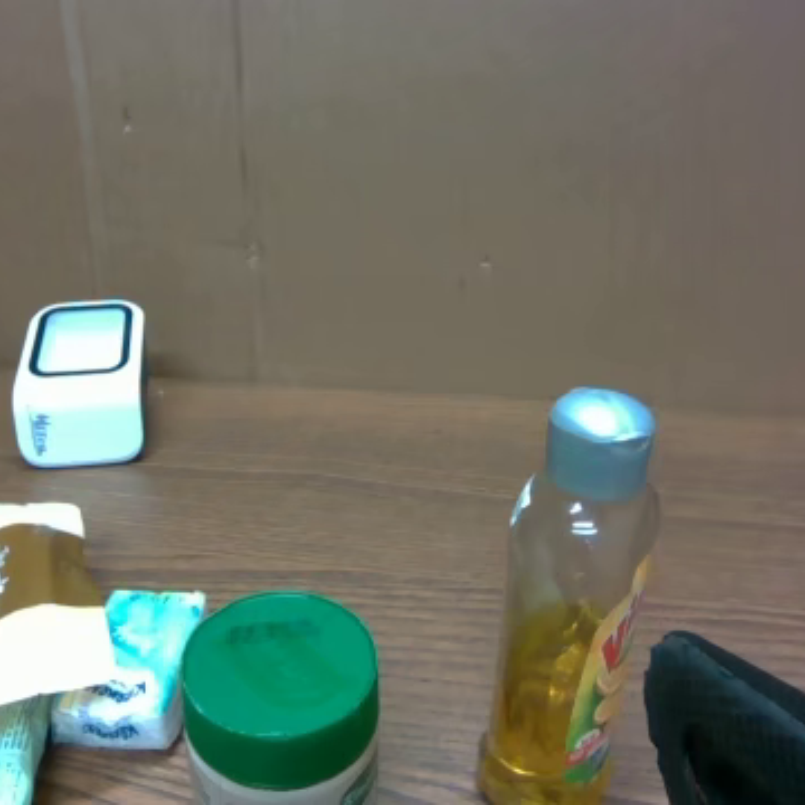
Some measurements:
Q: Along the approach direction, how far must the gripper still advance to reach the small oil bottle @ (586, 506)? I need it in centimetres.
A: The remaining forward travel before the fingers are even with the small oil bottle is 11.7 cm.
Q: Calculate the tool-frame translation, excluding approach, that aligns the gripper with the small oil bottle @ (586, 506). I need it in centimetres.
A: The in-plane displacement from the gripper axis to the small oil bottle @ (586, 506) amounts to 8.7 cm to the right and 5.0 cm down.
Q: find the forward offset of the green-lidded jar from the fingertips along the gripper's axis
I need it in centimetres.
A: Projected onto the approach axis, the distance from the fingertips to the green-lidded jar comes to 10.7 cm.
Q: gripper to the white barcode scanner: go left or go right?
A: For alignment with the white barcode scanner, the direction of travel is left.
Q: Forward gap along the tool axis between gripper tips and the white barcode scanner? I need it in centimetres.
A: The fingertips would draw even with the white barcode scanner after a forward move of 39.2 cm.
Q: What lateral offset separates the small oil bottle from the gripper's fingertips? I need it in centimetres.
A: The left/right gap between the gripper fingers and the small oil bottle measures 8.7 cm to the right.
